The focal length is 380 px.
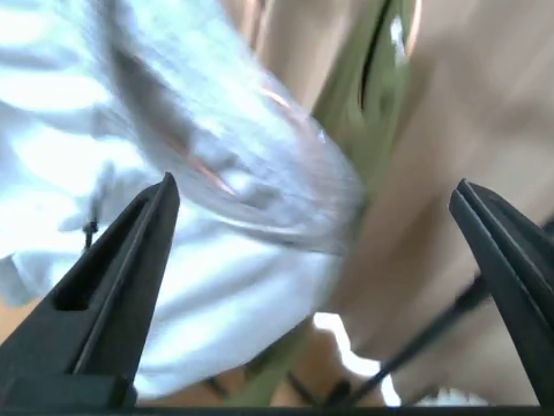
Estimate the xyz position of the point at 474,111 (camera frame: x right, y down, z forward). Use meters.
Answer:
(0.276, -0.134, 0.513)

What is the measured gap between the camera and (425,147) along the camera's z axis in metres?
0.592

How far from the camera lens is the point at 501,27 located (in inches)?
17.30

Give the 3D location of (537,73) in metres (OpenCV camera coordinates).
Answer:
(0.314, -0.162, 0.440)

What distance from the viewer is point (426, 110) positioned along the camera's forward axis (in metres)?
0.556

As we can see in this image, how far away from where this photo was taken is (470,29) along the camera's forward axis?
0.461 meters

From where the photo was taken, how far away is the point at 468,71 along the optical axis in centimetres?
49.0

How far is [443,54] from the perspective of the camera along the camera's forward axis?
1.631 ft

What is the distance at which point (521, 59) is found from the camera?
0.444 m

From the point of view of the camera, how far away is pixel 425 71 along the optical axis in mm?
526

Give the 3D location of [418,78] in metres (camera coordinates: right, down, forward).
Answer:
(0.205, -0.188, 0.538)

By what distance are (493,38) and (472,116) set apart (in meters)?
0.104

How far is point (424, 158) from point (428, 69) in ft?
0.472

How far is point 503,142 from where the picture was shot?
51.0 centimetres
